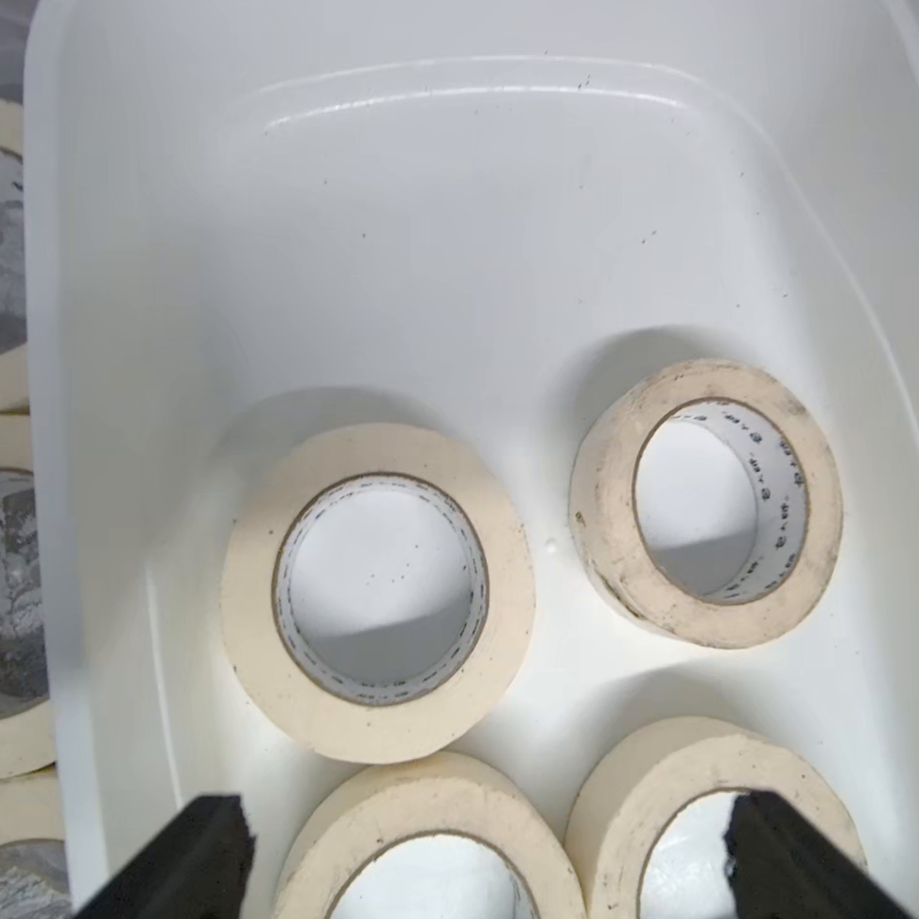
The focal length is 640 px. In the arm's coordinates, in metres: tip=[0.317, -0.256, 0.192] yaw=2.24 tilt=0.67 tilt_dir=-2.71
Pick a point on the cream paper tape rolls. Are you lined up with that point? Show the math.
Cream paper tape rolls: pixel (381, 733)
Where the gripper would land, going straight down: (418, 696)
Offset right in the picture ≈ -0.014 m
Offset up in the picture ≈ -0.012 m
Picture right, in the arm's axes = (cos(yaw), sin(yaw)) = (cos(2.24), sin(2.24)) = (-0.620, 0.784)
Picture up, in the arm's axes = (-sin(yaw), cos(yaw)) = (-0.784, -0.620)
Move = offset right · picture right + offset up · picture up = -0.014 · (-0.620, 0.784) + (-0.012) · (-0.784, -0.620) = (0.018, -0.004) m
New position = tip + move = (0.317, -0.256) + (0.018, -0.004) = (0.335, -0.260) m
Distance to move = √(0.018² + (-0.004)²) = 0.018 m
Lined up (within 0.02 m)? 0.018 < 0.02, so yes
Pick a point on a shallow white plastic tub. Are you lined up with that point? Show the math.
Shallow white plastic tub: pixel (479, 236)
Where the gripper would land, going straight down: (418, 696)
Offset right in the picture ≈ 0.028 m
Offset up in the picture ≈ 0.191 m
Picture right, in the arm's axes = (cos(yaw), sin(yaw)) = (cos(2.24), sin(2.24)) = (-0.620, 0.784)
Picture up, in the arm's axes = (-sin(yaw), cos(yaw)) = (-0.784, -0.620)
Move = offset right · picture right + offset up · picture up = 0.028 · (-0.620, 0.784) + 0.191 · (-0.784, -0.620) = (-0.167, -0.096) m
New position = tip + move = (0.317, -0.256) + (-0.167, -0.096) = (0.150, -0.352) m
Distance to move = √((-0.167)² + (-0.096)²) = 0.193 m
Lined up (within 0.02 m)? 0.193 ≥ 0.02, so no
